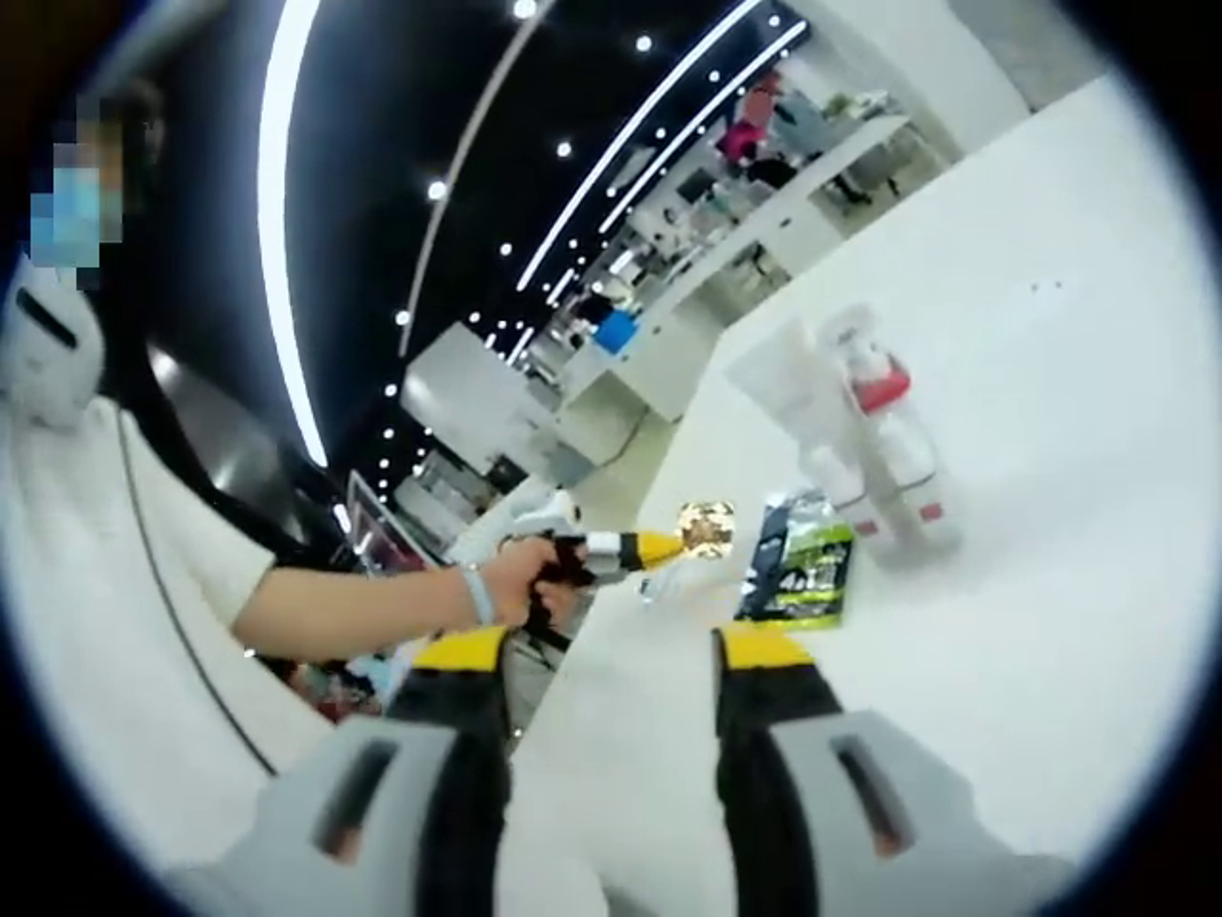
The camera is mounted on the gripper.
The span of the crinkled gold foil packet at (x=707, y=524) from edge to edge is 5.7 cm.
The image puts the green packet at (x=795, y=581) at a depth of 30.5 cm.
